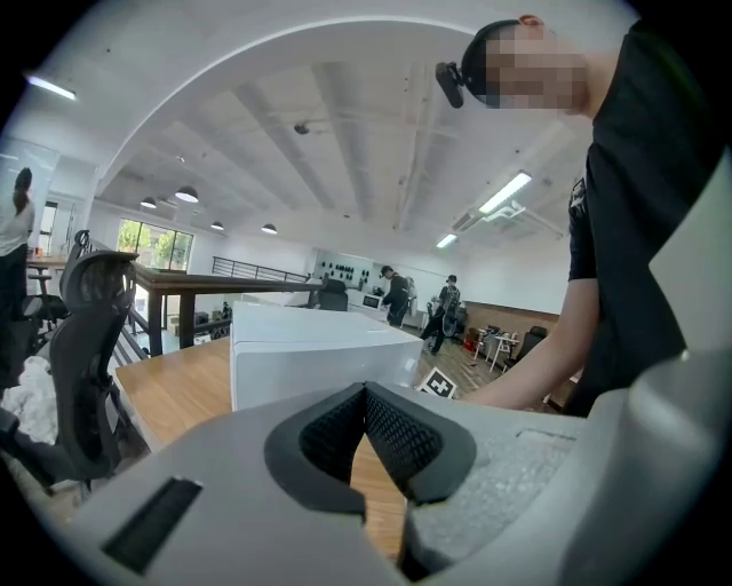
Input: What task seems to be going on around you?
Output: Handling a white box-shaped object on a table
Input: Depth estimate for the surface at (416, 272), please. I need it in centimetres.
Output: ~538 centimetres
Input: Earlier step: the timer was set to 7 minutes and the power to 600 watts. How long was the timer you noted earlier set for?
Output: 7 minutes
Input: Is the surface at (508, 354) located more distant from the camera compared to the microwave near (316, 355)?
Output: yes
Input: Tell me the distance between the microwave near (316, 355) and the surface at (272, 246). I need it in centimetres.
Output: ~668 centimetres
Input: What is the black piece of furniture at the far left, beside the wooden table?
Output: An office chair
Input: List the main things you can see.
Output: People, office chairs, wooden table, white box-shaped object, railing, ceiling lights, windows
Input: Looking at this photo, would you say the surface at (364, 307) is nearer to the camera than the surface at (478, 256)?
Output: yes
